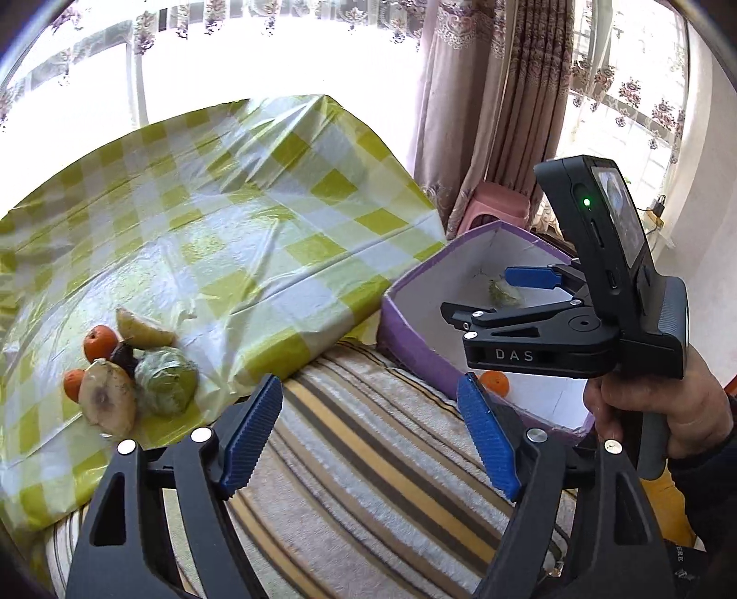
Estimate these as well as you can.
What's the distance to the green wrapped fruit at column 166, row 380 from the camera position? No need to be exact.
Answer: about 17 centimeters
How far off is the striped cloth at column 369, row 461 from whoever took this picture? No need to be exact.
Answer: about 16 centimeters
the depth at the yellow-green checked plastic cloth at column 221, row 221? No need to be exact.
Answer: about 37 centimeters
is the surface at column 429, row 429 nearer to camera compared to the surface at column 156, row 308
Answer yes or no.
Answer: yes
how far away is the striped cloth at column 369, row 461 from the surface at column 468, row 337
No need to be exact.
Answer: about 10 centimeters
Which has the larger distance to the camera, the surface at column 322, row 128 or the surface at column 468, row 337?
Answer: the surface at column 322, row 128
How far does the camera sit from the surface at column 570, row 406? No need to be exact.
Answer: about 32 centimeters
